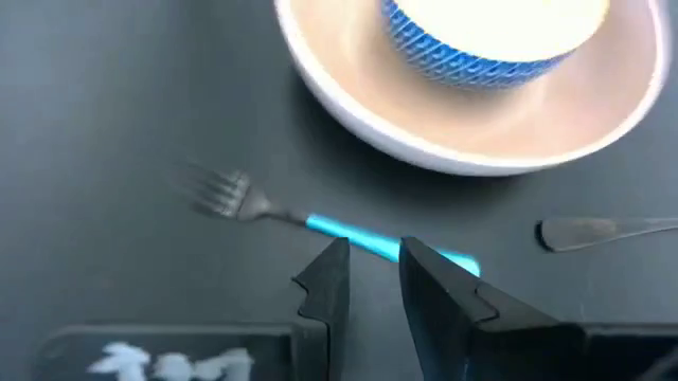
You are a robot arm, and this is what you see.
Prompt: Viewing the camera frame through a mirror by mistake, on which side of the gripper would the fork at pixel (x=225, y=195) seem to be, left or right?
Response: Right

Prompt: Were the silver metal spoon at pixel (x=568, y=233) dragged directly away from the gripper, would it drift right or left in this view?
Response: Right

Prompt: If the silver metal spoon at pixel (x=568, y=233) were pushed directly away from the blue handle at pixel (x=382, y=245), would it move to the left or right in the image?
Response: Right

